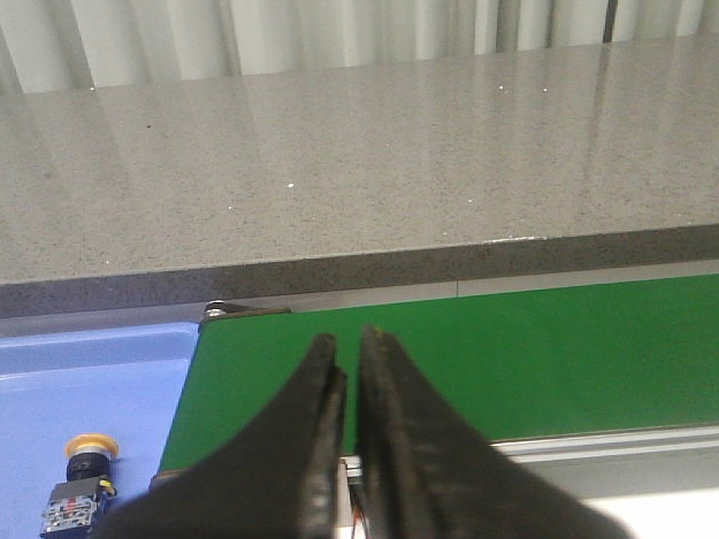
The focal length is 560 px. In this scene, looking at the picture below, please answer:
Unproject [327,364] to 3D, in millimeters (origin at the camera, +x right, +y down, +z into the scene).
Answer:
(-6, 18, 105)

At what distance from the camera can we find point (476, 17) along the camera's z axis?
1027 mm

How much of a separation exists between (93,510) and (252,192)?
1.153ft

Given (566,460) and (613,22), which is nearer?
(566,460)

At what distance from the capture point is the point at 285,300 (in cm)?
53.4

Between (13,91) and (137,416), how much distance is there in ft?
2.95

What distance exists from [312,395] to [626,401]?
1.148 ft

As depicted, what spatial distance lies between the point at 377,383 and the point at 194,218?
53.1 cm

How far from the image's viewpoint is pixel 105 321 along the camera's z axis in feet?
1.80

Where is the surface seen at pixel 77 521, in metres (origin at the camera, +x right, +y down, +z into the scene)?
(-0.189, 0.169, 0.389)

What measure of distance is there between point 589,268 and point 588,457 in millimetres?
205

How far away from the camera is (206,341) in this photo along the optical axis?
467 millimetres

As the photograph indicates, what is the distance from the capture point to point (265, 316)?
485 mm

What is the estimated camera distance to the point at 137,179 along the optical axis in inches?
27.15

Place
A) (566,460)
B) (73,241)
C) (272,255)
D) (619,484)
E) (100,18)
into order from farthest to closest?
(100,18), (73,241), (272,255), (619,484), (566,460)

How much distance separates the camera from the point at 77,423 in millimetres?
497

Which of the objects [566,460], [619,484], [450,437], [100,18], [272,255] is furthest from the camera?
[100,18]

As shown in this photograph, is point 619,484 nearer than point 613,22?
Yes

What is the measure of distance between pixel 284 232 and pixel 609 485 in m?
0.34

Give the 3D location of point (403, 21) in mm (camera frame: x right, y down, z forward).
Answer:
(81, -462, 1035)

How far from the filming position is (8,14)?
99.1cm

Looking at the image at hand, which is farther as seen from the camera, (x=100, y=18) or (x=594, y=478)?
(x=100, y=18)

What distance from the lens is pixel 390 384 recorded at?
0.10 m
